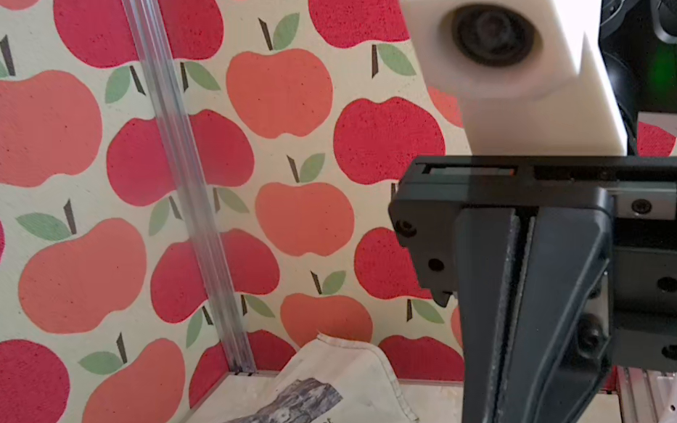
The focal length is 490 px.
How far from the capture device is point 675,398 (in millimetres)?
407

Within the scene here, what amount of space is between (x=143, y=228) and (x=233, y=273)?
0.601ft

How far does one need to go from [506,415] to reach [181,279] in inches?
35.94

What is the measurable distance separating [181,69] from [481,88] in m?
0.863

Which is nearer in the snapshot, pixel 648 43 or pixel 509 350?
pixel 509 350

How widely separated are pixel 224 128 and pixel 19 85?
263 millimetres

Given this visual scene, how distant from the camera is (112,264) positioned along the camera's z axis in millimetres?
853

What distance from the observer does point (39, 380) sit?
2.486ft

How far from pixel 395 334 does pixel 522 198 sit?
0.801 m

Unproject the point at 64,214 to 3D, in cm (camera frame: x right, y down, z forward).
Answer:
(-35.8, 0.5, 79.7)

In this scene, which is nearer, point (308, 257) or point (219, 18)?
point (219, 18)

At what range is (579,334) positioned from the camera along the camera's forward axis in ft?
0.464

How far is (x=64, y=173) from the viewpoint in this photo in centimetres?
80.2

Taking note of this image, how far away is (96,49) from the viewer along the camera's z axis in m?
0.845

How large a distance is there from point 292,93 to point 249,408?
501 mm

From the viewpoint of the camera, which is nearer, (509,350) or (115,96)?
(509,350)

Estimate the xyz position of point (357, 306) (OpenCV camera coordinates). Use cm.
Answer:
(4.2, 16.5, 92.3)

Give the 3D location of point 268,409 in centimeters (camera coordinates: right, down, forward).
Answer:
(-9.1, 26.7, 75.0)

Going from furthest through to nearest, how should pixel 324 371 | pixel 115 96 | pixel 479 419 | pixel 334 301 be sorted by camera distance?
pixel 334 301 > pixel 115 96 > pixel 324 371 > pixel 479 419

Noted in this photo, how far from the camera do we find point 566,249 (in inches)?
4.80

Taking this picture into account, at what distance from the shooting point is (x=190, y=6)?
868 mm

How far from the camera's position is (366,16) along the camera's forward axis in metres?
0.741

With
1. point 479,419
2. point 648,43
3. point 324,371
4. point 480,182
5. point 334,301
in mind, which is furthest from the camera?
point 334,301
